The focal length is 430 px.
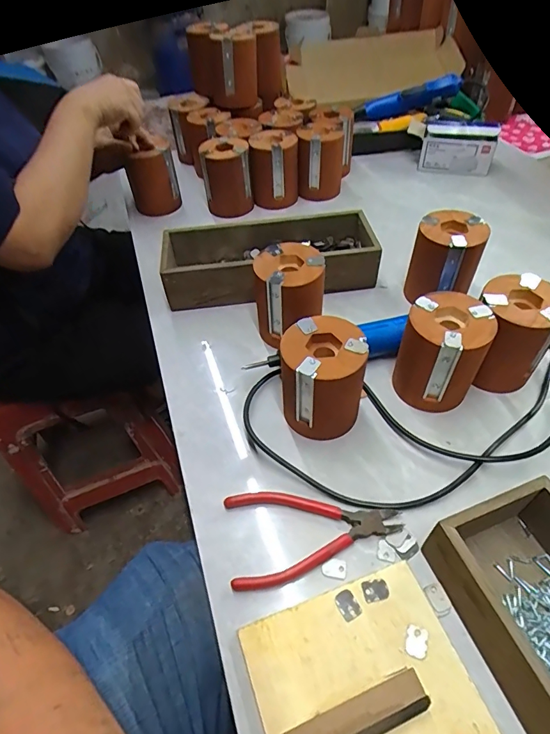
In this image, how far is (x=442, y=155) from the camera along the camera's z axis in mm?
755

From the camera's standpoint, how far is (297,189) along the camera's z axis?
0.710 meters

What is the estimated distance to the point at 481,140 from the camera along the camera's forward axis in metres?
0.725

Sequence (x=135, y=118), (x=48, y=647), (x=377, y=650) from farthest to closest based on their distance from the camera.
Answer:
(x=135, y=118) > (x=377, y=650) > (x=48, y=647)

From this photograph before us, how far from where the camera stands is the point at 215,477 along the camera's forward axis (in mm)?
416

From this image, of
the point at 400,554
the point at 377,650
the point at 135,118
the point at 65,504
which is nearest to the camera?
the point at 377,650

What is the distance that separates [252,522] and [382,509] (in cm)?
11.6

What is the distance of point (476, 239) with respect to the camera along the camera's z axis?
0.480 m

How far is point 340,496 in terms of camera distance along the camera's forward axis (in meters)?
0.392

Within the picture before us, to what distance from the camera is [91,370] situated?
83.9 cm

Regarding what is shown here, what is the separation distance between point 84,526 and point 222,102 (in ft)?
3.407

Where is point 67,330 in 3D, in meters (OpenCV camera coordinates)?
(-0.360, -0.064, 0.743)

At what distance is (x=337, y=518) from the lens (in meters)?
0.378

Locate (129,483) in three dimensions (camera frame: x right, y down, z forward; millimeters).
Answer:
(-360, 287, 1061)

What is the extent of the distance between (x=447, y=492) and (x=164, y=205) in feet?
1.957

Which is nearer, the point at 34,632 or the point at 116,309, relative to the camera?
the point at 34,632

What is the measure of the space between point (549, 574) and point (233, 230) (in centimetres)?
51.2

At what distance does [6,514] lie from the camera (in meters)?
1.225

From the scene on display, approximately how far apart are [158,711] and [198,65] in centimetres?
87.1

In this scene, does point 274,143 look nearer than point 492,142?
Yes

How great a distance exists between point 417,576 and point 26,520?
117.0 cm

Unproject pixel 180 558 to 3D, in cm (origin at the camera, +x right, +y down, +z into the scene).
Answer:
(-10.6, 21.4, 47.9)

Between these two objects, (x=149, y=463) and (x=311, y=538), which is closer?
(x=311, y=538)
